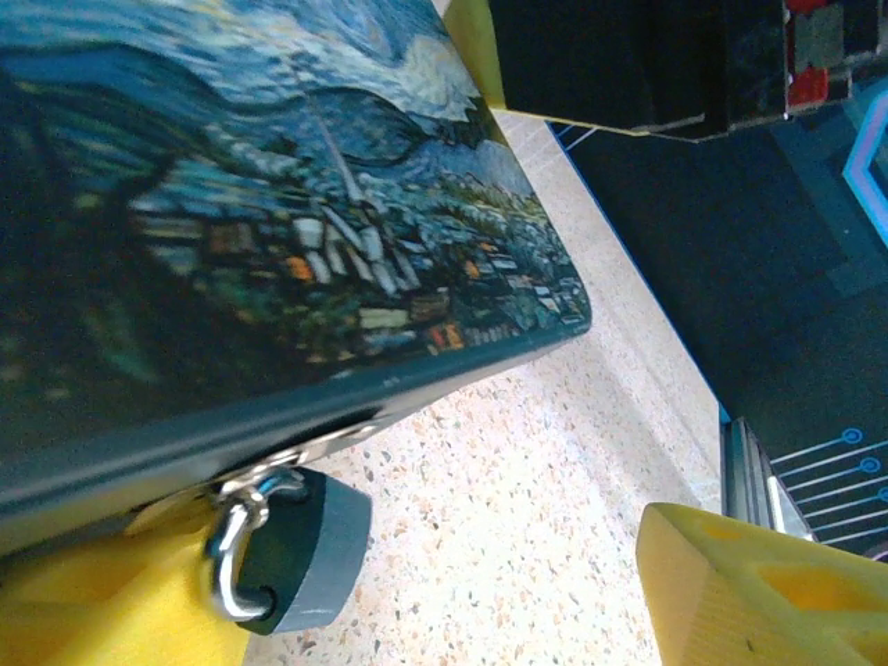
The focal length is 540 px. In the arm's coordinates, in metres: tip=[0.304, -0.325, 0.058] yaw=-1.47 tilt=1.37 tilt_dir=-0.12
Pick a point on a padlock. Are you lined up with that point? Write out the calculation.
Padlock: pixel (303, 550)
Spot straight below the gripper: (288, 596)
Gap right in the picture ~ -0.020 m (measured in the arm's xy plane; from this camera angle, the point appears right of the landing spot)
Gap up in the picture ~ -0.006 m (measured in the arm's xy plane; from this camera angle, the point appears above the landing spot)
Picture right, in the arm's axes = (cos(yaw), sin(yaw)) = (cos(-1.47), sin(-1.47)) = (0.101, -0.995)
Picture up, in the arm's axes = (-sin(yaw), cos(yaw)) = (0.995, 0.101)
Move = gap right * picture right + gap up * picture up = -0.020 * (0.101, -0.995) + (-0.006) * (0.995, 0.101) = (-0.008, 0.019) m
New position = tip + move = (0.304, -0.325) + (-0.008, 0.019) = (0.296, -0.306) m
Distance to move = sqrt((-0.008)**2 + 0.019**2) = 0.021 m
Lined up (within 0.02 m)? 0.021 >= 0.02, so no
